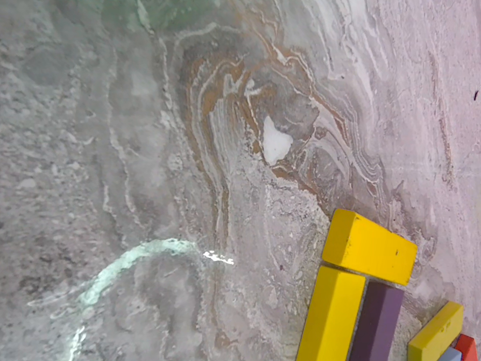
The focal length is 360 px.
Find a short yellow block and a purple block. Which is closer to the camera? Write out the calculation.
Short yellow block: at (364, 247), depth ≈ 21.7 cm
Purple block: at (382, 303), depth ≈ 24.7 cm
Depths: 21.7 < 24.7
Closer: short yellow block
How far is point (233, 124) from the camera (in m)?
0.15
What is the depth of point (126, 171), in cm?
12.7
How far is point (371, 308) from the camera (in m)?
0.25
